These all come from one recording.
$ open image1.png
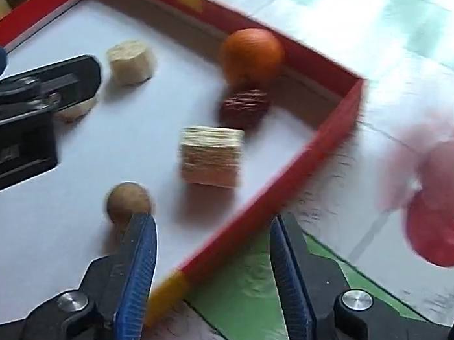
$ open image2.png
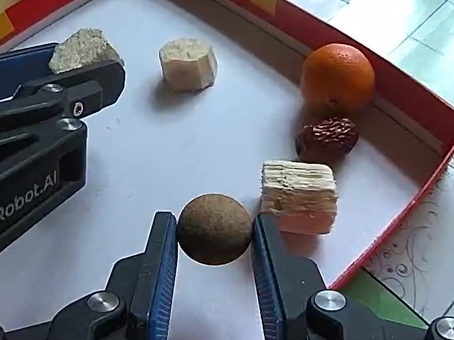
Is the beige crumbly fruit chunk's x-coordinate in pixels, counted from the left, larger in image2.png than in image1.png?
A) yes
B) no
A
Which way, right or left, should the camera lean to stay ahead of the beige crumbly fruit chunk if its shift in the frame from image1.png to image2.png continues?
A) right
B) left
A
